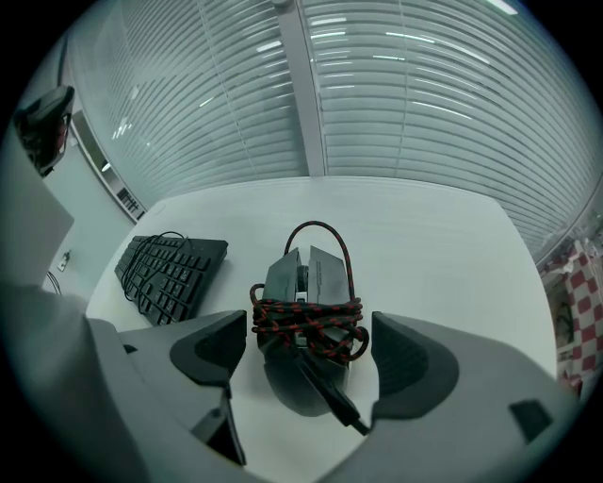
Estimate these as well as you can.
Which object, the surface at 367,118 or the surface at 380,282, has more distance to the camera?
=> The surface at 367,118.
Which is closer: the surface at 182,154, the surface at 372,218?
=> The surface at 372,218.
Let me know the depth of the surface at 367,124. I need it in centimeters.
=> 20.7 cm.
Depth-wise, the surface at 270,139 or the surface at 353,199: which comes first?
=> The surface at 353,199.
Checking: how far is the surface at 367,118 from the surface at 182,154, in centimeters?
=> 51.9 cm.
